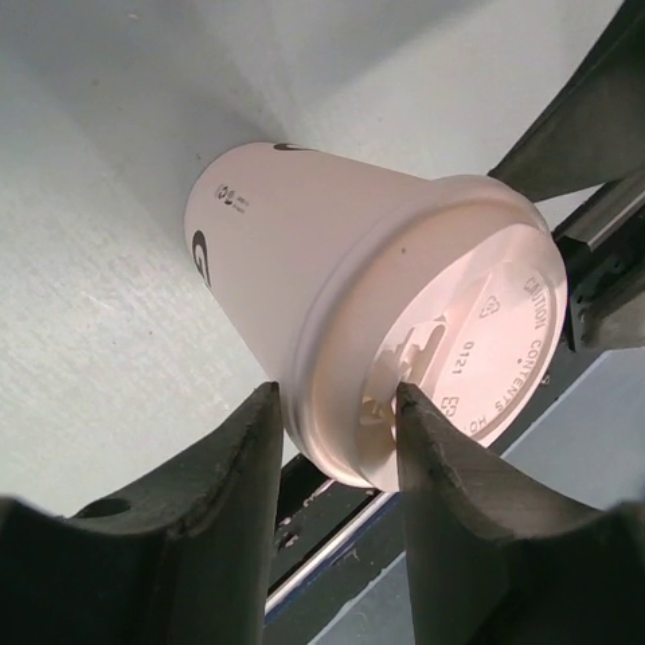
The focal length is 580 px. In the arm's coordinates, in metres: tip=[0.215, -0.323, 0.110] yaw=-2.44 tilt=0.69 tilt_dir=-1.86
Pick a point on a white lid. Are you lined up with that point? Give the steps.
White lid: pixel (445, 319)
Spot straight below the gripper: (236, 306)
Offset right in the image ≈ 0.019 m
Offset up in the image ≈ 0.024 m (measured parallel to the ground, though from here the point appears below the landing spot)
Image right, in the arm's axes = (cos(yaw), sin(yaw)) = (cos(-2.44), sin(-2.44)) = (-0.764, -0.645)
Image up, in the arm's axes = (-sin(yaw), cos(yaw)) = (0.645, -0.764)
Move = offset right × image right + offset up × image up = 0.019 × (-0.764, -0.645) + 0.024 × (0.645, -0.764) = (0.001, -0.031) m
New position = tip + move = (0.215, -0.323) + (0.001, -0.031) = (0.216, -0.354) m
Distance to move = √(0.001² + (-0.031)²) = 0.031 m
Lined up (within 0.02 m)? 0.031 ≥ 0.02, so no
